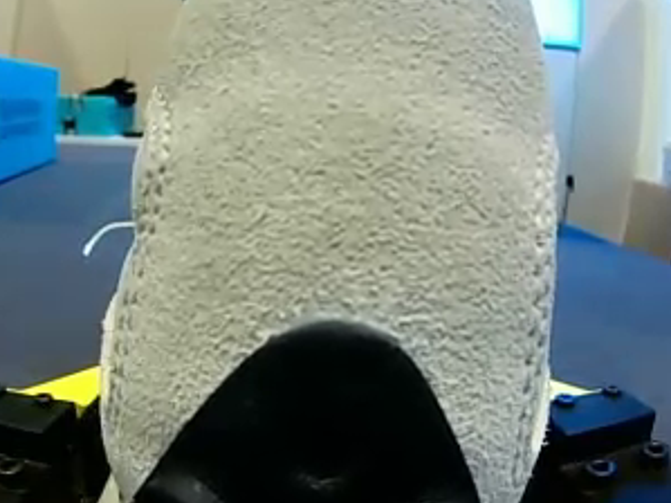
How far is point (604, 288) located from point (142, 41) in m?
2.42

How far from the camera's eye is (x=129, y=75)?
2.15m

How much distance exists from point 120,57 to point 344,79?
8.329 ft

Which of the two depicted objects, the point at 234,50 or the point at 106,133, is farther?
the point at 106,133

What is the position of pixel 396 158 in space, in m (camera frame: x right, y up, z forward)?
(0.008, 0.012, 0.061)

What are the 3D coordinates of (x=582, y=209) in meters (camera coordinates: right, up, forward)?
(1.519, 0.211, 2.636)

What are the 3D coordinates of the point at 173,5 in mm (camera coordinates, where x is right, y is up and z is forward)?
(-816, 1227, 2067)

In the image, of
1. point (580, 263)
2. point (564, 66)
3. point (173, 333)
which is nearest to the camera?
point (173, 333)

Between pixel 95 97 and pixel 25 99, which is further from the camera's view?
pixel 95 97

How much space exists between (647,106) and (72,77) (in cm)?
353.6

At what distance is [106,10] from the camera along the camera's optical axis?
206.1cm

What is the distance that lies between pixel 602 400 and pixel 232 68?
90 mm

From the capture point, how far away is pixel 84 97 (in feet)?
5.31

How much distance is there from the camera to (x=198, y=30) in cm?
6.4

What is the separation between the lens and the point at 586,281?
1.026 ft

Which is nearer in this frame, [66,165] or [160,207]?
[160,207]

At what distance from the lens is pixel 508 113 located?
65 millimetres

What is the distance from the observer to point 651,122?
253.1 cm

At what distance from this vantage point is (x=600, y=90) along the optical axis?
2.47 meters

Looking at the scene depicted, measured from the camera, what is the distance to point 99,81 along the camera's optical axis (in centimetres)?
215.8

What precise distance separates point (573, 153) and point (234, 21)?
9.474 feet

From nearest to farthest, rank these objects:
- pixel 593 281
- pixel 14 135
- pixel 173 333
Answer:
pixel 173 333 < pixel 593 281 < pixel 14 135
